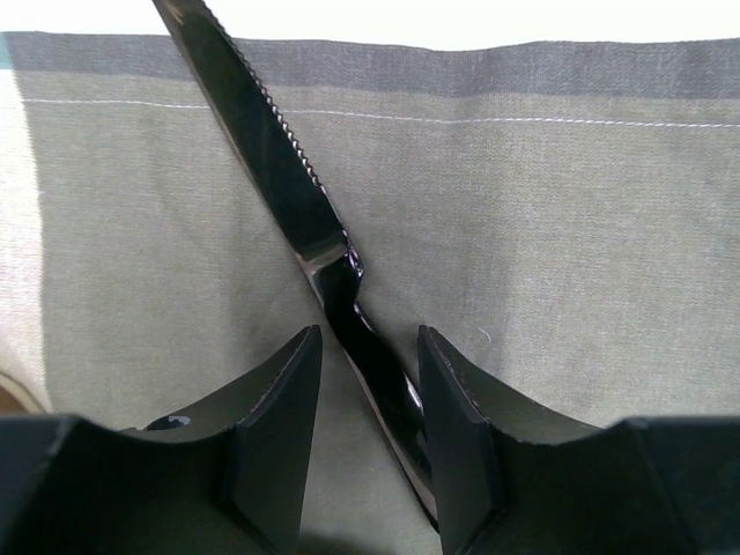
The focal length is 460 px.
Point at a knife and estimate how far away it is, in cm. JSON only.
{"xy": [268, 150], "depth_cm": 13.7}
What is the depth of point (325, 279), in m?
0.145
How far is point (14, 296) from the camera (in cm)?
15.6
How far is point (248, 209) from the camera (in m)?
0.143
